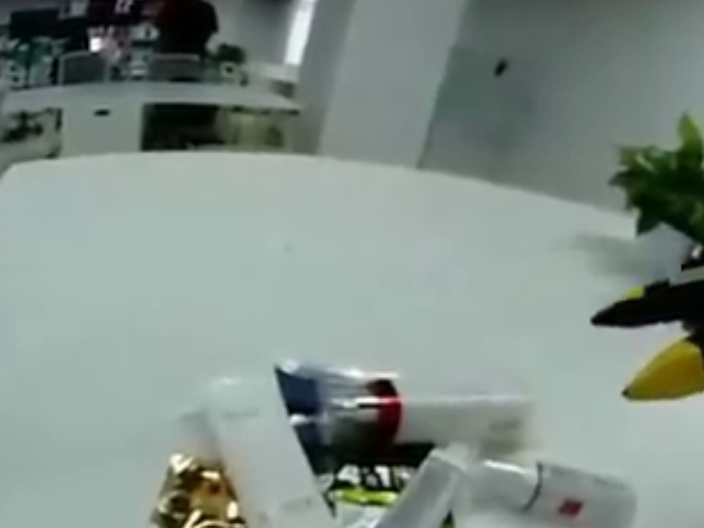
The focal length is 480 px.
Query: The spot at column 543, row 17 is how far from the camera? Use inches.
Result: That's 109.1 in.
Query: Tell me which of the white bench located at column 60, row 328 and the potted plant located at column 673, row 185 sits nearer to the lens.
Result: The closer one is the white bench.
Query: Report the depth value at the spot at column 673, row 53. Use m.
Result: Its depth is about 2.026 m.
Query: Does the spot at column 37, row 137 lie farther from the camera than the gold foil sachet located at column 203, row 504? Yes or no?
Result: Yes
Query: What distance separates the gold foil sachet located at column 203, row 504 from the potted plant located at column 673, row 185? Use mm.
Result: Straight line: 1078 mm.
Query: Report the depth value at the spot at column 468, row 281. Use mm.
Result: Looks like 630 mm.
